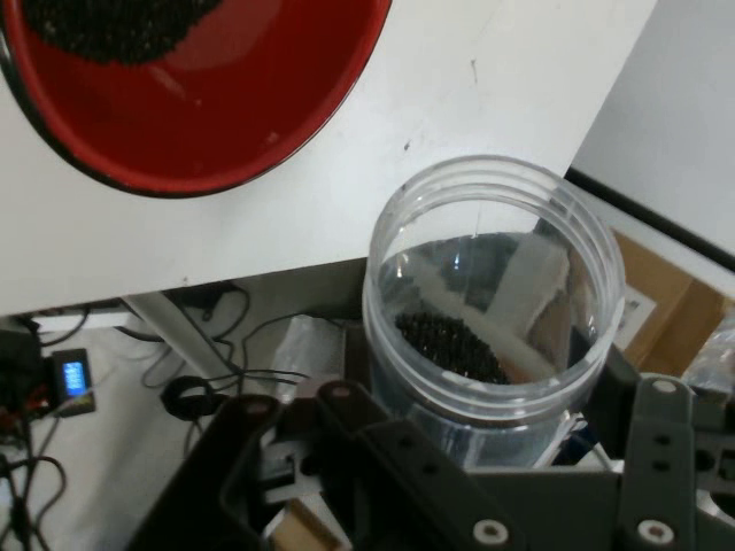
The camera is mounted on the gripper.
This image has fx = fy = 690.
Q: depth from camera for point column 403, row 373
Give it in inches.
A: 6.4 inches
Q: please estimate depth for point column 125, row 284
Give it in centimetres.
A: 34.1 centimetres
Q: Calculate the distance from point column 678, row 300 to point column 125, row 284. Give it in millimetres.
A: 972 millimetres
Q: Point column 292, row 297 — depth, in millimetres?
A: 1467 millimetres
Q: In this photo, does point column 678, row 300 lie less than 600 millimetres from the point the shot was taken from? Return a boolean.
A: false
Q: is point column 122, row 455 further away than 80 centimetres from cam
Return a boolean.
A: true
